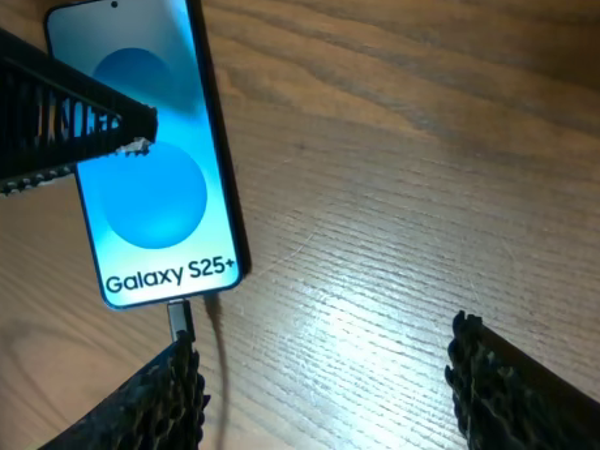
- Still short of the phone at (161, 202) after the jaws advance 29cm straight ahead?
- nope
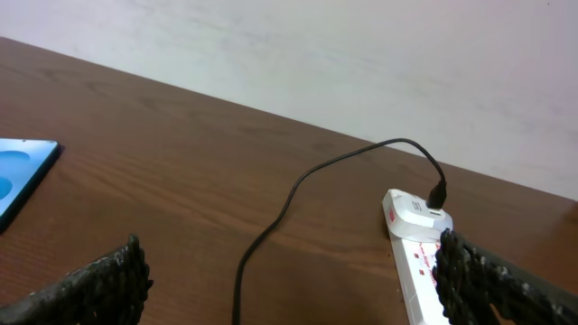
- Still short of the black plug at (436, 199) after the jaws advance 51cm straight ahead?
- nope
